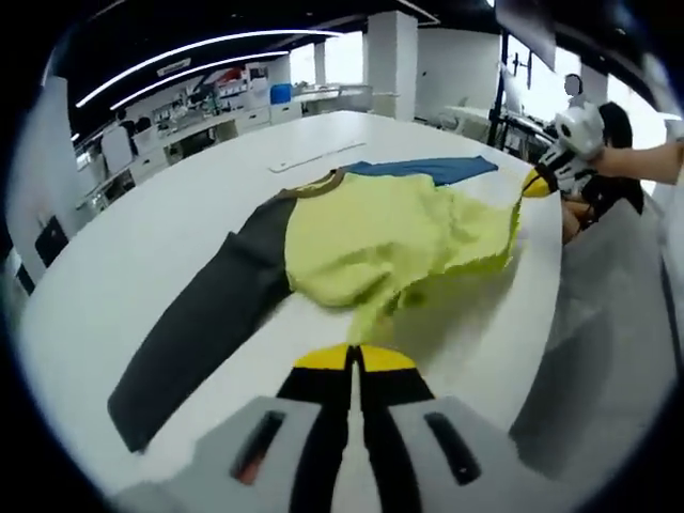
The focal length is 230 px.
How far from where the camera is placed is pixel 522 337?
18.1cm

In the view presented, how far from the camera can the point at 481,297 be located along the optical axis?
22.4cm

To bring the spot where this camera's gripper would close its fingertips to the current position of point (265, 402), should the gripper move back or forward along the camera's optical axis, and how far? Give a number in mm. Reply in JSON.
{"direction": "back", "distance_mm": 63}

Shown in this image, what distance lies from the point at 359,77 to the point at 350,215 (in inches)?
221.38

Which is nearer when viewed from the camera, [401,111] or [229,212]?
[229,212]

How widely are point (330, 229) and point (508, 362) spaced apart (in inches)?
10.77

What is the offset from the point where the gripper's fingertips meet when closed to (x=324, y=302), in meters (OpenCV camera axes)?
(-0.025, -0.001, 0.100)

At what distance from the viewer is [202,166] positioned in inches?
23.41

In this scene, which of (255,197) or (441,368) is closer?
(441,368)

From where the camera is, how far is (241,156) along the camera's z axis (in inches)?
24.03

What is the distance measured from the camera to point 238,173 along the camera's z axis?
0.500 metres

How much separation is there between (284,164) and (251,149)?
0.262 meters

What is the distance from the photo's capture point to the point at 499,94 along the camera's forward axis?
67.1 cm

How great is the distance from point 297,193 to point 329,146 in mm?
299

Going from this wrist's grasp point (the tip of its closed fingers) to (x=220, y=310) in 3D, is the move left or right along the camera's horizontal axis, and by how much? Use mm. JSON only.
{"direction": "left", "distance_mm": 143}

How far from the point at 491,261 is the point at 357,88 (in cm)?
289.3

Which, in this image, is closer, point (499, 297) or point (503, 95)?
point (499, 297)

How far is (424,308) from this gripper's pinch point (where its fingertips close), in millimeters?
122

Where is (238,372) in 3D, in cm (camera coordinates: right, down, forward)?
(-10.4, 11.0, 16.9)

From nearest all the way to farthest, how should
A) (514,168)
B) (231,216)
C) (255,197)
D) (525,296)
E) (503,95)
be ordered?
1. (525,296)
2. (231,216)
3. (255,197)
4. (514,168)
5. (503,95)

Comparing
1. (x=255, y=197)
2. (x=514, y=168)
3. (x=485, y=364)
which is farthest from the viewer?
(x=514, y=168)

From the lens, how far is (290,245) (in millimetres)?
287

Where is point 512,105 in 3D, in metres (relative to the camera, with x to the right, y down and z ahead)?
(0.705, -0.651, 0.643)

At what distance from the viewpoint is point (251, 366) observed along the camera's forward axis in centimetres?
17.5

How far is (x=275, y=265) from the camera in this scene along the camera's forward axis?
258 mm

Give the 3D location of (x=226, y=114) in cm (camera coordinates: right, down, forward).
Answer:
(-157.2, -172.7, 211.4)

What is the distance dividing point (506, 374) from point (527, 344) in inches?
1.88
